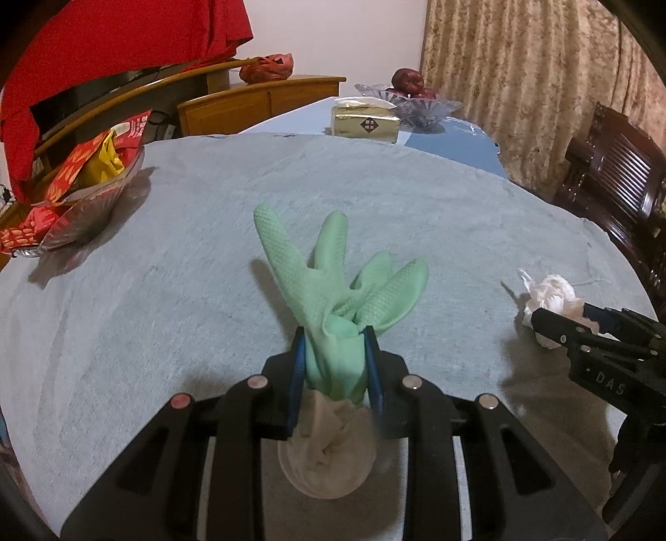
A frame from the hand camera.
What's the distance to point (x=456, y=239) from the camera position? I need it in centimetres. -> 22.9 cm.
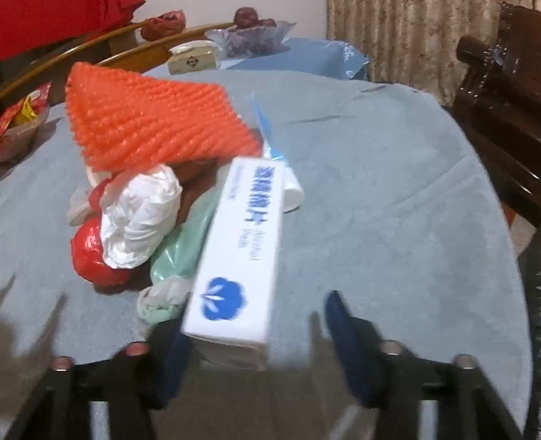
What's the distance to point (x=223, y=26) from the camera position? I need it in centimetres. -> 118.4 cm.
